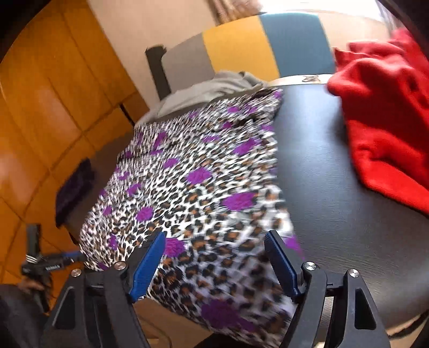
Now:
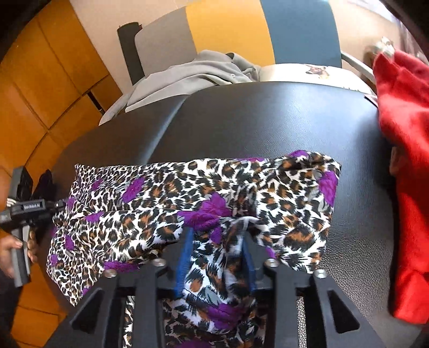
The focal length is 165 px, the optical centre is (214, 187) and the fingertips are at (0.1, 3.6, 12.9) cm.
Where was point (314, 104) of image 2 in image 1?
[301, 101]
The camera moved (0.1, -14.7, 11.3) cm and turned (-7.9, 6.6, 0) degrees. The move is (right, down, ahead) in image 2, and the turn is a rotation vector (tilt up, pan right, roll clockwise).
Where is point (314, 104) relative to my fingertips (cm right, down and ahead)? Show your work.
In image 1: (301, 101)
Lens distortion: too large to triangulate
Depth: about 20.6 cm
Right of the camera: about 16.1 cm
Down from the camera: about -13.4 cm
Offset = (right, down, depth) - fingertips = (16.1, -13.4, 20.6) - (0.1, 3.6, 12.9) = (16.0, -17.0, 7.7) cm
Between the fingers? no
